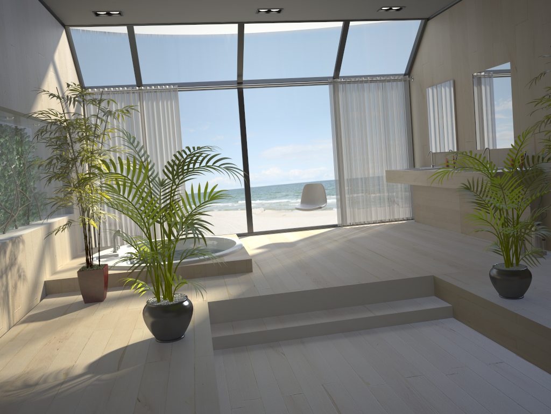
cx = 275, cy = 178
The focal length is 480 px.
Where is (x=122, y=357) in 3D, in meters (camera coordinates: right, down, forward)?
(-0.85, 0.99, 2.64)

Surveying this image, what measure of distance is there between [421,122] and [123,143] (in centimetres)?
409

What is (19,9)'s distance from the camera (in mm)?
4022

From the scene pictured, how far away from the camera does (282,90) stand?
16901mm

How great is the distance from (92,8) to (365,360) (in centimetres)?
436

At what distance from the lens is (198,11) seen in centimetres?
537

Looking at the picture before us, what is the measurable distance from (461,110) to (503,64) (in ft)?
2.93

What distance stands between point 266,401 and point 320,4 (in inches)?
169

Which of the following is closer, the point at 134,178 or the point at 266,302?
the point at 266,302

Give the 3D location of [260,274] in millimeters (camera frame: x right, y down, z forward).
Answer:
(-135, 873, 4352)

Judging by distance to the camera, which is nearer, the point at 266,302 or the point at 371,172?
the point at 266,302

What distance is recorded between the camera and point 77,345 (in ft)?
9.43

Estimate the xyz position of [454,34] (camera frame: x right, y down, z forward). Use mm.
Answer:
(2157, -1730, 5726)

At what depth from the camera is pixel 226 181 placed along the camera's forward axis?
1683 centimetres

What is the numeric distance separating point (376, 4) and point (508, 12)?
4.78 ft

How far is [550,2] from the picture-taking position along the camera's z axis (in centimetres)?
421

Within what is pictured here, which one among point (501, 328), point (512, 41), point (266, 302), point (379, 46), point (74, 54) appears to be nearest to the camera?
point (501, 328)

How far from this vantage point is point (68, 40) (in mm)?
5663

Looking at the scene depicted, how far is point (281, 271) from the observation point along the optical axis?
4.40 metres

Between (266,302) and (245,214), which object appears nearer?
(266,302)

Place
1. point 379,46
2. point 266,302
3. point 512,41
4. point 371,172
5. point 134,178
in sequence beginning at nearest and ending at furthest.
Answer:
point 266,302 < point 512,41 < point 134,178 < point 371,172 < point 379,46

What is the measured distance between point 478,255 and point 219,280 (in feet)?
7.98

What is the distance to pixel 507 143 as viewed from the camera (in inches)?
194
